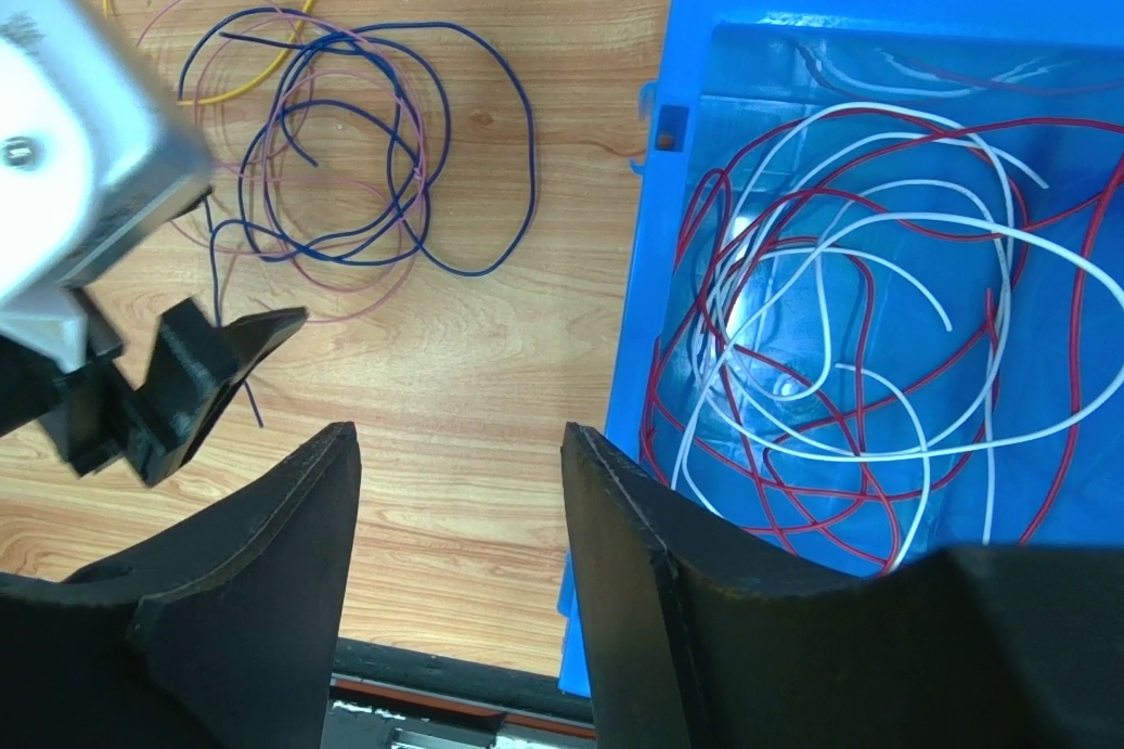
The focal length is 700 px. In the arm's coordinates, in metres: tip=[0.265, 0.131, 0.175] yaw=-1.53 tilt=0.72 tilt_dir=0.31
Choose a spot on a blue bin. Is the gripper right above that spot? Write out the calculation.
Blue bin: at (647, 343)
Spot straight below the gripper: (548, 324)
Error right in the picture ≈ 0.040 m
Error up in the picture ≈ 0.012 m (as if seen from straight overhead; perspective puts the point's pixel below the landing spot)
Picture right, in the arm's axes = (cos(yaw), sin(yaw)) = (cos(-1.53), sin(-1.53)) = (0.041, -0.999)
Picture up, in the arm's axes = (-sin(yaw), cos(yaw)) = (0.999, 0.041)
Move = error right * picture right + error up * picture up = 0.040 * (0.041, -0.999) + 0.012 * (0.999, 0.041) = (0.014, -0.039) m
Goal = tip + move = (0.265, 0.131) + (0.014, -0.039) = (0.279, 0.092) m
Distance to move = sqrt(0.014^2 + (-0.039)^2) = 0.041 m
Lined up (within 0.02 m)? 0.041 >= 0.02, so no
